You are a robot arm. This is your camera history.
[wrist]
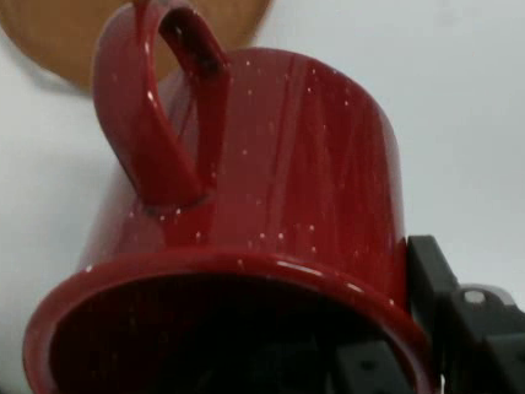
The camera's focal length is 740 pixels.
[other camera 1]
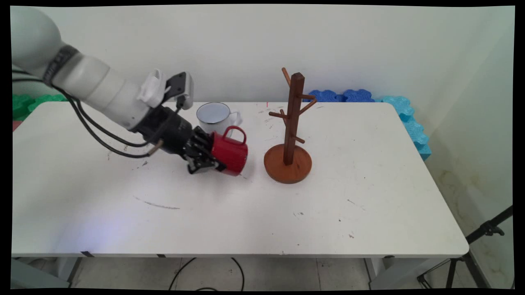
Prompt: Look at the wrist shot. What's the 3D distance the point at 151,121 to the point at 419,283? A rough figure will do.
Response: 3 inches.

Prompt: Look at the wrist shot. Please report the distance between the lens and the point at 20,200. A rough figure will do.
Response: 15 inches.

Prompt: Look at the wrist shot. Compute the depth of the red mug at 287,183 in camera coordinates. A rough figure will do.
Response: 6 inches.

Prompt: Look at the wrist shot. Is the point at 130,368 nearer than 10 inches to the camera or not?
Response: Yes.

